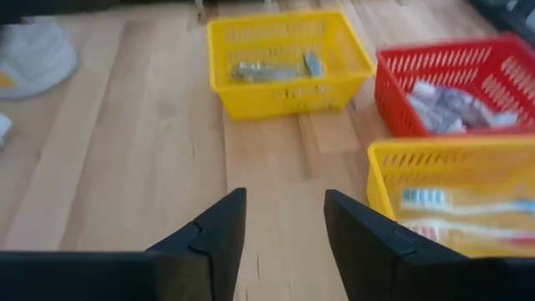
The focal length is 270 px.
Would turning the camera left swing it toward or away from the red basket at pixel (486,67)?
away from

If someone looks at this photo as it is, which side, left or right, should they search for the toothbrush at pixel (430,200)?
right

